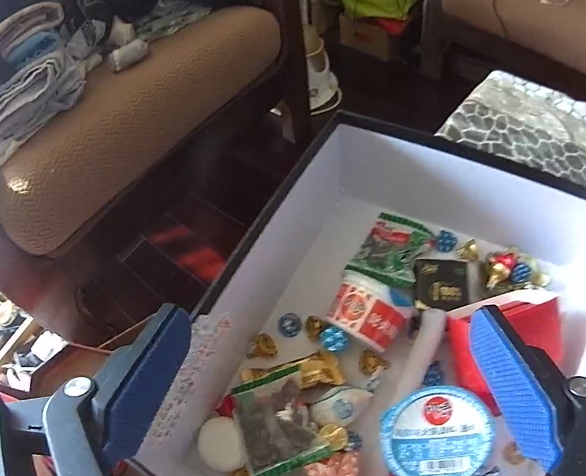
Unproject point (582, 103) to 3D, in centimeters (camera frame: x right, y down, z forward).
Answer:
(50.8, -23.0, 48.2)

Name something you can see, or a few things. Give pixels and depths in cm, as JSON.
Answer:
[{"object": "blue-lidded round cup", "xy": [437, 435], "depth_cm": 21.3}]

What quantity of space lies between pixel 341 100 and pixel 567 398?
4.107 ft

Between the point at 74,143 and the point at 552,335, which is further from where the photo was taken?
the point at 74,143

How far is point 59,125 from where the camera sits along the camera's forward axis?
0.542m

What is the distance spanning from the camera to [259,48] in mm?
736

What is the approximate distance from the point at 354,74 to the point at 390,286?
3.866 feet

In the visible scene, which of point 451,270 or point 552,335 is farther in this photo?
point 451,270

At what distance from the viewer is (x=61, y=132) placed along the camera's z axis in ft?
1.741

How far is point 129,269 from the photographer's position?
0.876 meters

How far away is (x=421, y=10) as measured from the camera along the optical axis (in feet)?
3.738

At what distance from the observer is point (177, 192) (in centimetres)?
74.6

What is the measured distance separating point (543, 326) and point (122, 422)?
270 mm

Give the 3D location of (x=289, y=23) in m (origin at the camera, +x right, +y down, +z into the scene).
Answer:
(-0.016, -0.505, 0.781)

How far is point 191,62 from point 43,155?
0.323m

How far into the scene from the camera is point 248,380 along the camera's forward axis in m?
0.305

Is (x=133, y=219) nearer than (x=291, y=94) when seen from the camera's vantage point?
Yes

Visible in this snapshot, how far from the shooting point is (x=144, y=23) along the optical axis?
65.7cm
